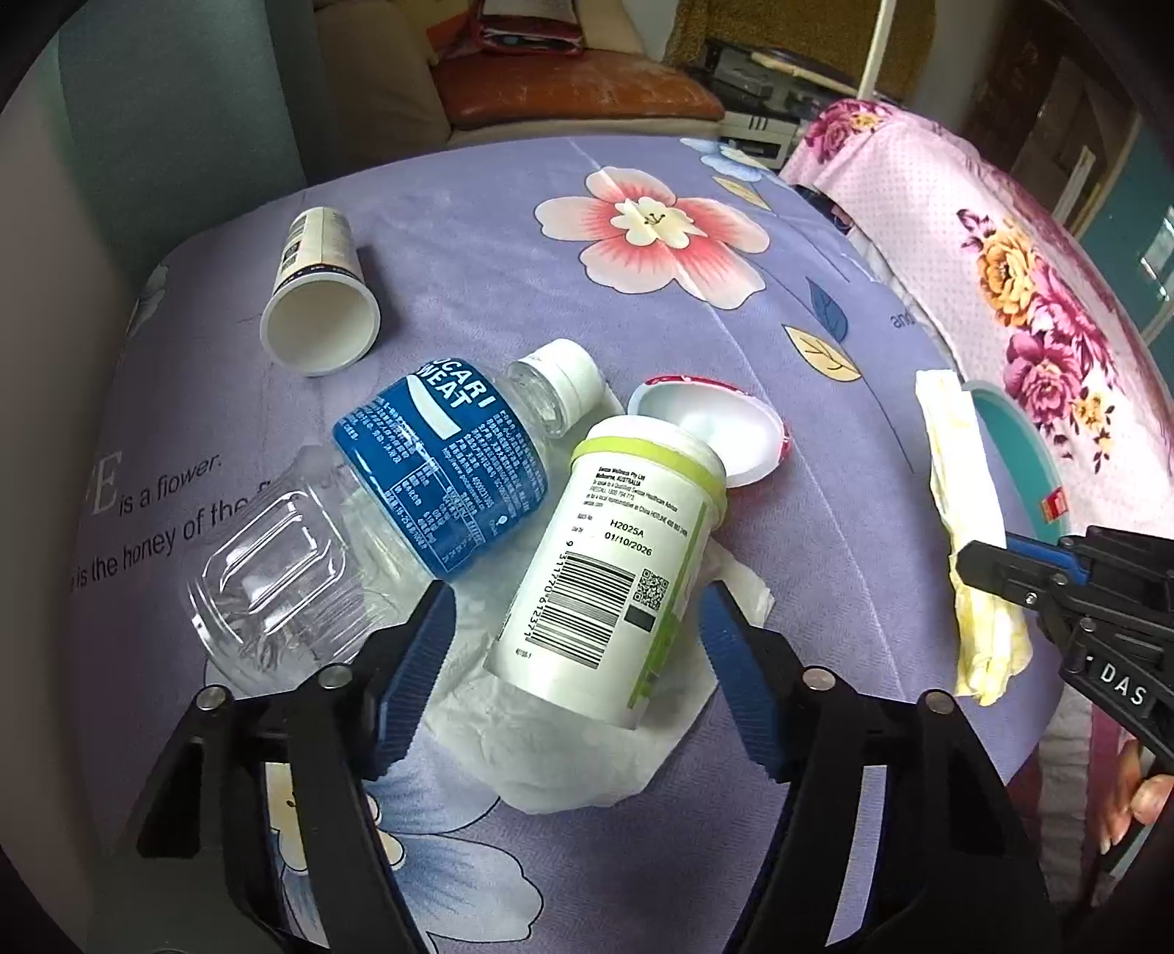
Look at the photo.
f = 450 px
The physical width of the white supplement jar at (601, 601) comes out to 0.05 metres.
Between the purple flowered bedspread at (613, 243) and the white paper cup at (320, 323), the distance is 0.18 metres.
Comparing the white paper cup at (320, 323) and the purple flowered bedspread at (613, 243), the smaller distance from the camera belongs to the white paper cup.
